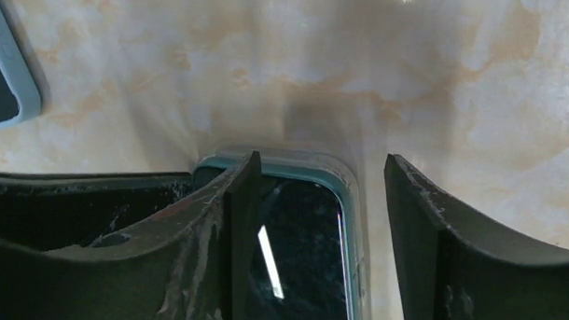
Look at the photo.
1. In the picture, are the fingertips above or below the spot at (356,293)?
above
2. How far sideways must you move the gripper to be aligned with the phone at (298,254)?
left 1.1 cm
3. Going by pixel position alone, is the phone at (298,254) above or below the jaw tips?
below
